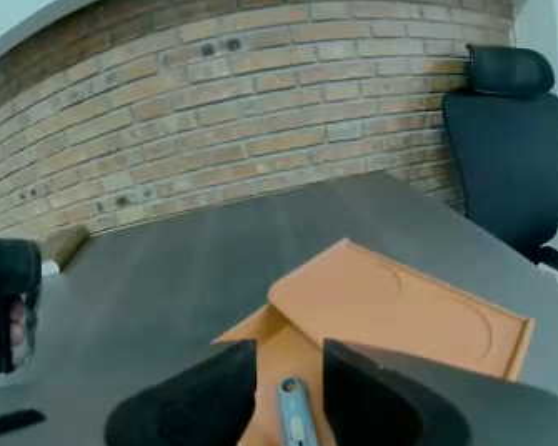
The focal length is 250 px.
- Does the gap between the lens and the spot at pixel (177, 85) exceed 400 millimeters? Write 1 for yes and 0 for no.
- 1
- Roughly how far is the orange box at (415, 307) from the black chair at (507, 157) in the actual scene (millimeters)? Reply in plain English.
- Roughly 728 millimeters.
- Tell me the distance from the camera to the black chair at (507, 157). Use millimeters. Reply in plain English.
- About 590 millimeters from the camera.
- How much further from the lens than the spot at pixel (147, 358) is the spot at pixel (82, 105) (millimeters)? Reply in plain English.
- That's about 284 millimeters.
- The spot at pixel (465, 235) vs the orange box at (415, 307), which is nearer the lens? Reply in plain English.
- Should be the orange box at (415, 307).
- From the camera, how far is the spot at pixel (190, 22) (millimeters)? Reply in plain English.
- Estimated at 541 millimeters.
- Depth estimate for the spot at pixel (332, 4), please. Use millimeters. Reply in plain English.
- Roughly 550 millimeters from the viewpoint.
